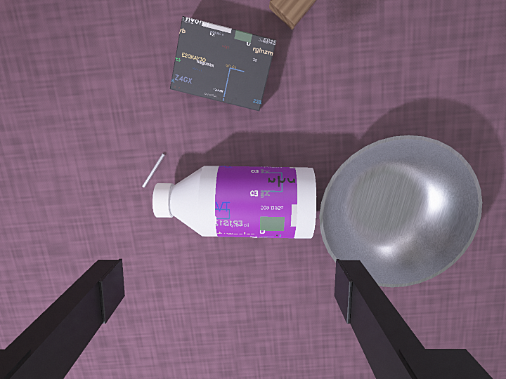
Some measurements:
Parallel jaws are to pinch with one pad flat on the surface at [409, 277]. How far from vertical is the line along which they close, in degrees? 69
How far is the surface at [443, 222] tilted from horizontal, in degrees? 48
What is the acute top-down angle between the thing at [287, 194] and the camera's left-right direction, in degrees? 1
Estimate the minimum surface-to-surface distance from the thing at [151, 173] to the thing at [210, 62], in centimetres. 6
